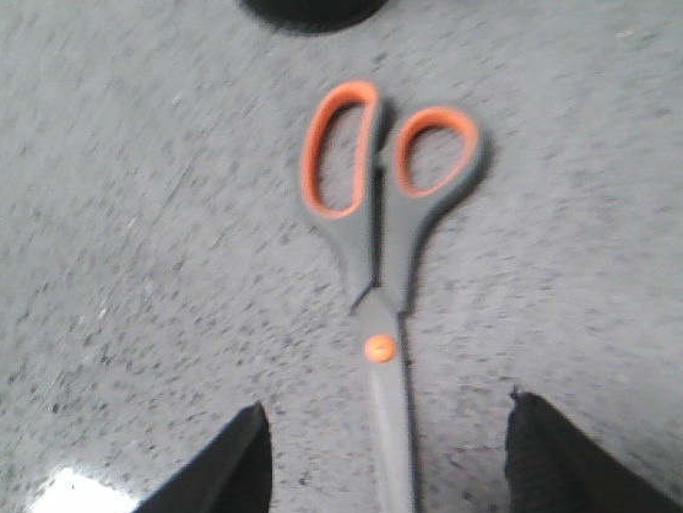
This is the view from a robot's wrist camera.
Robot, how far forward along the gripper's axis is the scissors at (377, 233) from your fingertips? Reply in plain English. Moving straight along its axis, the tool tip reaches the level of the scissors at (377, 233) after 13.0cm.
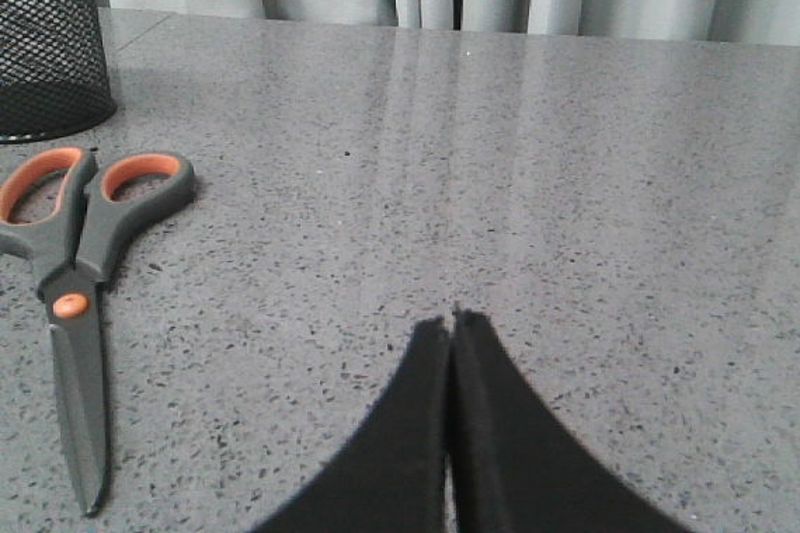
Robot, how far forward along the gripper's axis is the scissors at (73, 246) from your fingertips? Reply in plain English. Moving straight along its axis, the tool tip reaches the level of the scissors at (73, 246) after 13.9cm.
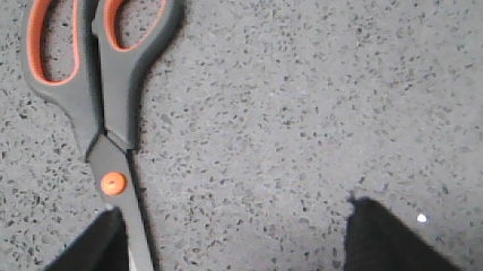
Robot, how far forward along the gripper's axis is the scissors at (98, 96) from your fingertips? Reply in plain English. Moving straight along its axis, the tool tip reaches the level of the scissors at (98, 96) after 14.0cm.
